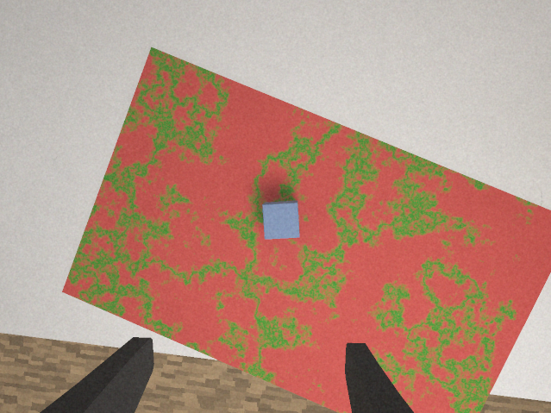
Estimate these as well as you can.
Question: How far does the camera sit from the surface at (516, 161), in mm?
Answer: 396mm

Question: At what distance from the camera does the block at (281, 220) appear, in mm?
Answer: 379mm

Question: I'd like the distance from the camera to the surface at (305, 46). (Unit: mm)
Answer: 401mm

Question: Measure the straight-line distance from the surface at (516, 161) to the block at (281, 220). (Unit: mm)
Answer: 266mm

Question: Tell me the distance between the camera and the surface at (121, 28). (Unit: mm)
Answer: 413mm

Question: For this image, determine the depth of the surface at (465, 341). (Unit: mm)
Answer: 413mm

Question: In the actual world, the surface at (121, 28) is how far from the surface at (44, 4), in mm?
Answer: 95mm

